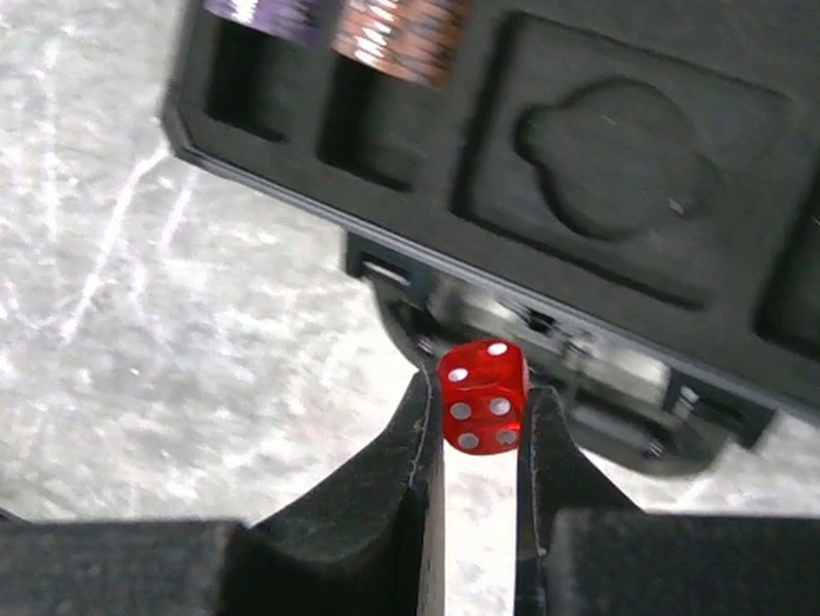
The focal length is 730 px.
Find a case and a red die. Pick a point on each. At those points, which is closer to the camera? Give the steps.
Case: pixel (810, 146), depth ≈ 20.1 cm
Red die: pixel (484, 365), depth ≈ 14.1 cm
Compare the depths: 14.1 < 20.1
Closer: red die
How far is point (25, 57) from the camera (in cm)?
35.5
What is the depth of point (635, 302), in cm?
22.4
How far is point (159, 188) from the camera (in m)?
0.34
